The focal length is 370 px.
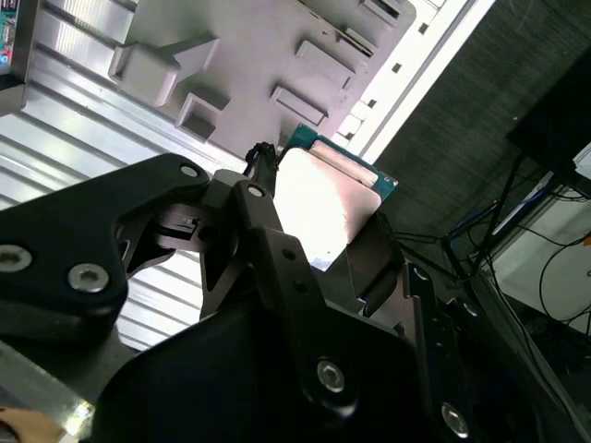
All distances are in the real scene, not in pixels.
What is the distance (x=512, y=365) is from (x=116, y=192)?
11.2 cm

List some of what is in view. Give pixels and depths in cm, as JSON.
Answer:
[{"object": "cpu", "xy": [324, 202], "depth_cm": 14.6}]

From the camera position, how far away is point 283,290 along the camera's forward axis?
7.7cm

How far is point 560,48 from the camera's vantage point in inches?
41.97

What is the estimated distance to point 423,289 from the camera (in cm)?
11.1

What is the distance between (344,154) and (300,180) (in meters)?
0.020

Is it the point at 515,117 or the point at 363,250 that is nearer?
the point at 363,250

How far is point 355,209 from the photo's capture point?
148 mm

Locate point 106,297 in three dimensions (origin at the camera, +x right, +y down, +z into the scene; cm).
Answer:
(-3.2, 1.4, 6.3)

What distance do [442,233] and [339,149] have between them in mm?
1405

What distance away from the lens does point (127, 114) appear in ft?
1.264

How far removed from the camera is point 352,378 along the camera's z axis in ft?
0.217

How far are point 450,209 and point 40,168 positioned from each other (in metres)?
1.291

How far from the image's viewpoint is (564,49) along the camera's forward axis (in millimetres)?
1067

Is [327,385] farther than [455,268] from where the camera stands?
No

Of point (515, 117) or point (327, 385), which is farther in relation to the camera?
point (515, 117)

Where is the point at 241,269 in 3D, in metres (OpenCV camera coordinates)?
(-0.013, 0.013, 0.093)

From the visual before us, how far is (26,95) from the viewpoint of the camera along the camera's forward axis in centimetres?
36.8
